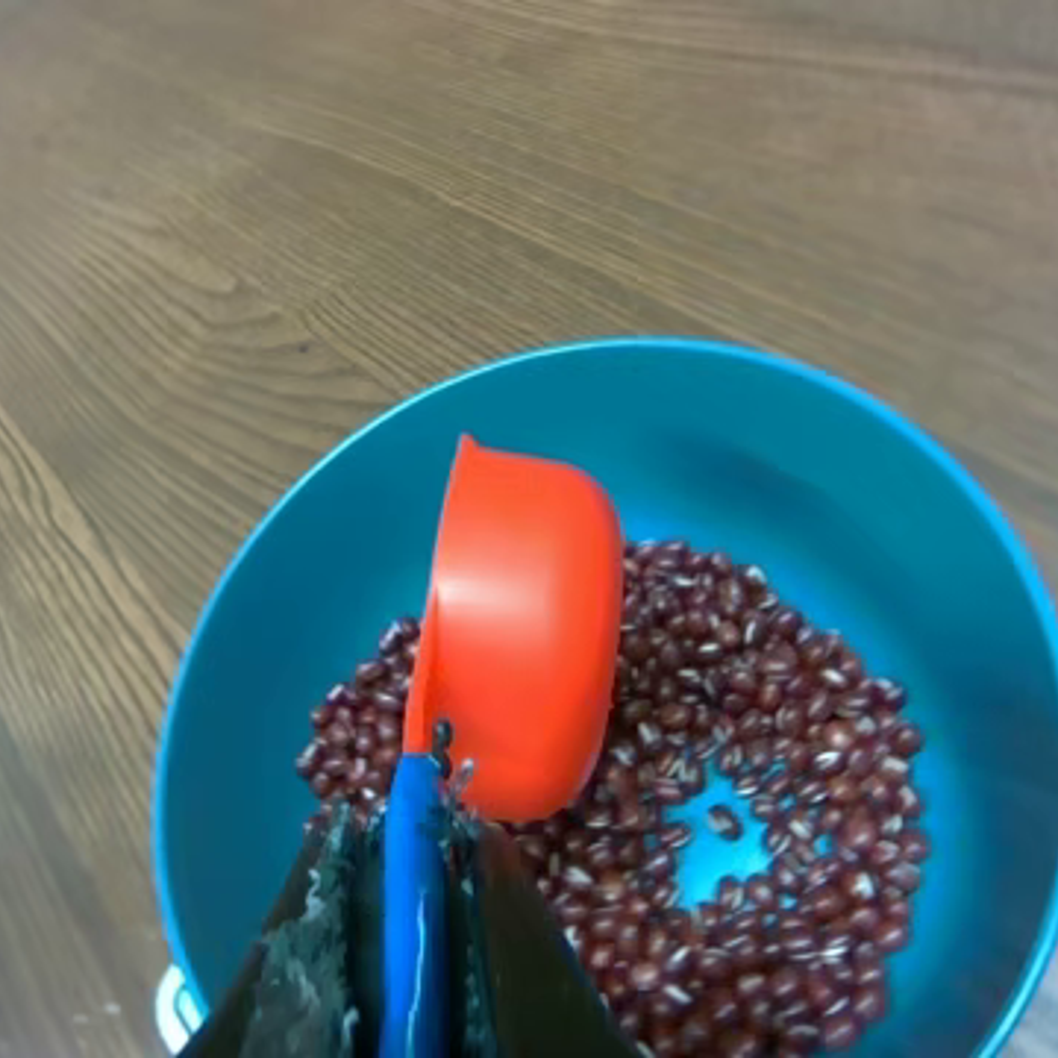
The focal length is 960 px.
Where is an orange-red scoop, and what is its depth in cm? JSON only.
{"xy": [512, 677], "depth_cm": 13.8}
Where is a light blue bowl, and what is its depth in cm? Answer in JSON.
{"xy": [753, 459], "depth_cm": 21.9}
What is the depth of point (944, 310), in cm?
31.4
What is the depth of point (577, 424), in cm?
23.1
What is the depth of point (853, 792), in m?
0.20
